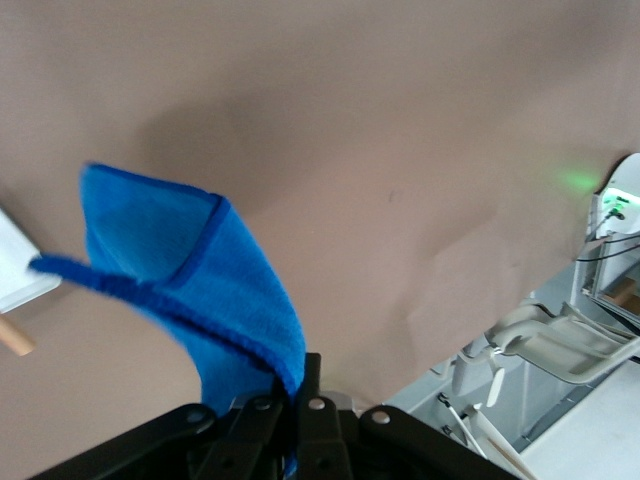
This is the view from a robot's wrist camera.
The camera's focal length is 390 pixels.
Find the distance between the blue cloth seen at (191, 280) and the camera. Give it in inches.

5.5

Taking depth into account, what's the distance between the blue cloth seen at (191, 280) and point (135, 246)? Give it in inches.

1.6

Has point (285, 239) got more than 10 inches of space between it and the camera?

yes

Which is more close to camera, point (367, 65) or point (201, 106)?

point (201, 106)

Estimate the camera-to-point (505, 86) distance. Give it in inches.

24.7

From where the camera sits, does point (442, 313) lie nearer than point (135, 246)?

no

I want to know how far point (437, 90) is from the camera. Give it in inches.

22.2

